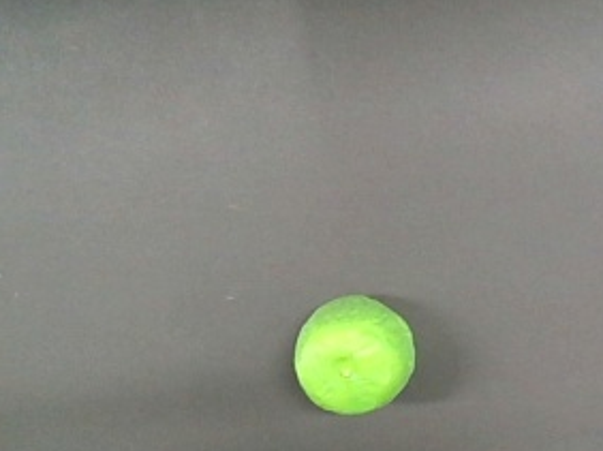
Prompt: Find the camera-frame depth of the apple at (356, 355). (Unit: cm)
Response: 50.3

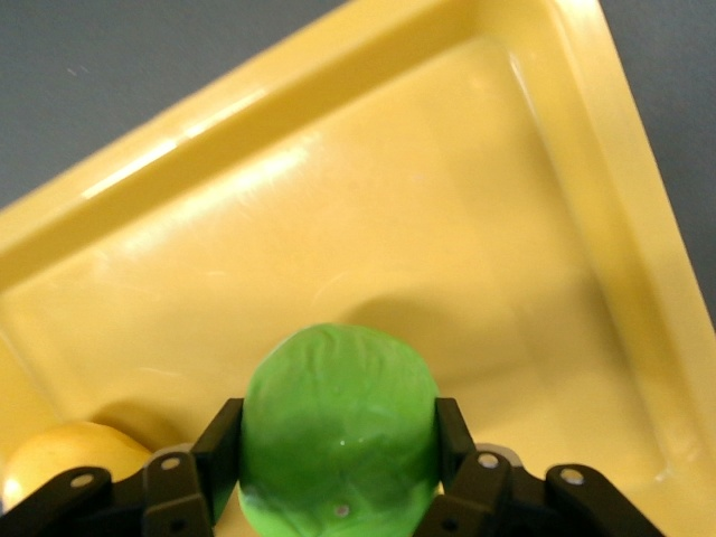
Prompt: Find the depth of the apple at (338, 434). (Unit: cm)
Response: 12.3

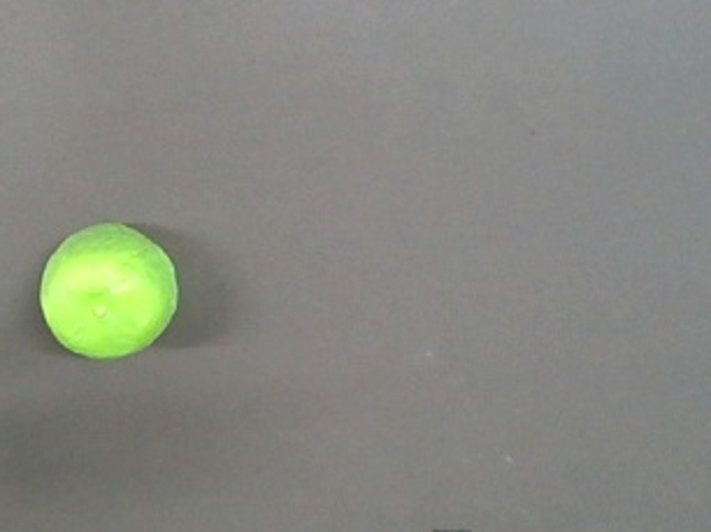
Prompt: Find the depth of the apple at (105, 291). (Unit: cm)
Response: 46.2

